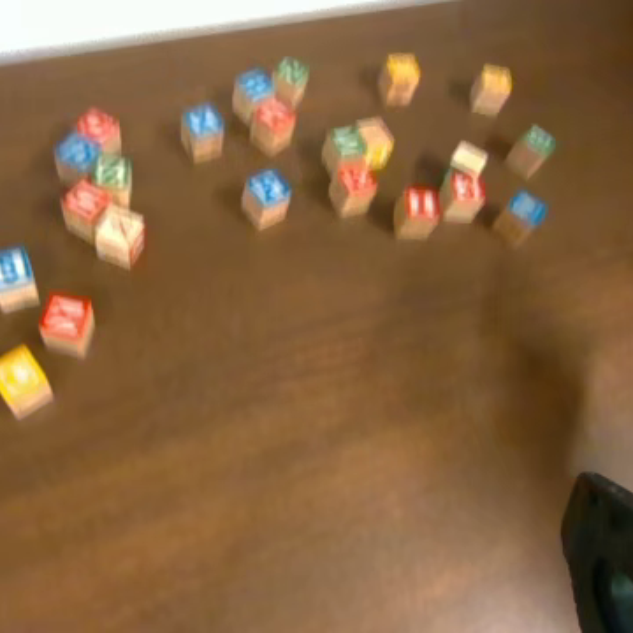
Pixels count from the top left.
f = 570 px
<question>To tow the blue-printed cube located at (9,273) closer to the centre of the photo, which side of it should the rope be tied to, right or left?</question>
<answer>right</answer>
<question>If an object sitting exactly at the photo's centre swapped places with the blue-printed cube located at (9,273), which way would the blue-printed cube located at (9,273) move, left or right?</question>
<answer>right</answer>
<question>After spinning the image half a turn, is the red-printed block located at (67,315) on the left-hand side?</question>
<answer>no</answer>
